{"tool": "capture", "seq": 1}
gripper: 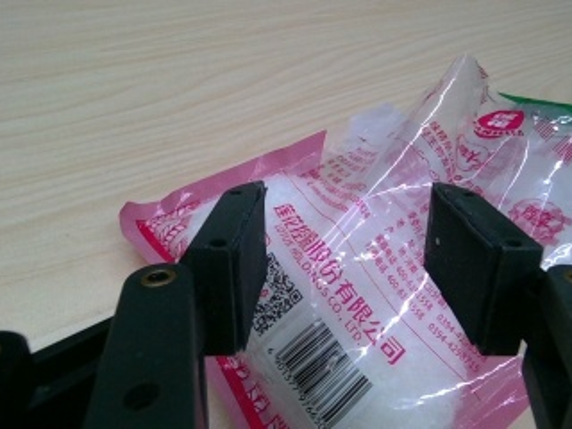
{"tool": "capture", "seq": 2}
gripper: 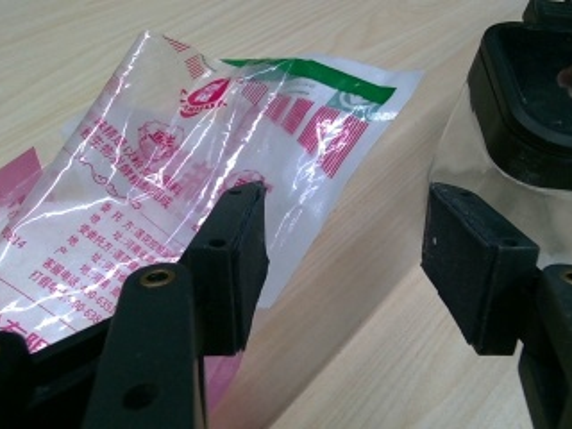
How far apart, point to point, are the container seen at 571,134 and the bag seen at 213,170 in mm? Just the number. 127
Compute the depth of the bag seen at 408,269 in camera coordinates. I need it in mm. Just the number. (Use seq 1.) 141
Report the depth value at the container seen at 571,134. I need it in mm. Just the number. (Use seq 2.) 112
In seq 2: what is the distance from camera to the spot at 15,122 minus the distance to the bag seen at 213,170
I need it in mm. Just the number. 81
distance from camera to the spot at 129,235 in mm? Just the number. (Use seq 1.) 170
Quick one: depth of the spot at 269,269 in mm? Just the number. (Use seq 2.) 135
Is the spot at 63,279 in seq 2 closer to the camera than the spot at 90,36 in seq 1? Yes
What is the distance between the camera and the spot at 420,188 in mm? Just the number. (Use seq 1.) 144
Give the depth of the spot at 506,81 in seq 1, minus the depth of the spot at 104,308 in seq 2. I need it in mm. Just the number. 158
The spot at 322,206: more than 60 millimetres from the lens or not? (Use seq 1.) Yes
